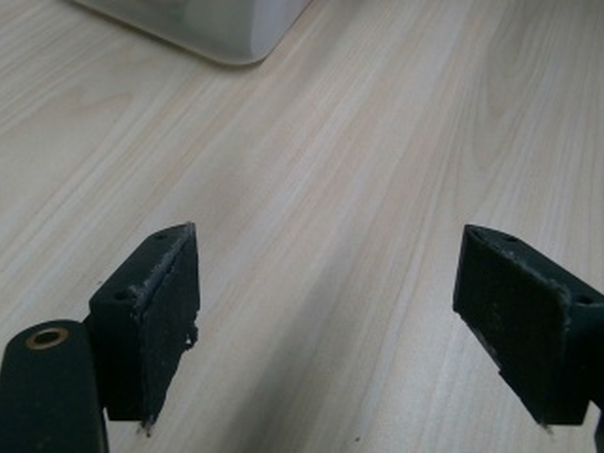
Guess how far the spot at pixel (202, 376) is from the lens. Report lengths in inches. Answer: ~5.5 inches
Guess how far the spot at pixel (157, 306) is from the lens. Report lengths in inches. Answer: ~2.9 inches
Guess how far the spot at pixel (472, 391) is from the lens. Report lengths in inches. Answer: ~5.9 inches
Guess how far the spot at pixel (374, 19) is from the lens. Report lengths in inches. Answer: ~10.0 inches
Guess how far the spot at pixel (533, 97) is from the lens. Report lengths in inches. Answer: ~9.5 inches
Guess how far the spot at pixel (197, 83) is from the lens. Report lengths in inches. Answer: ~8.0 inches
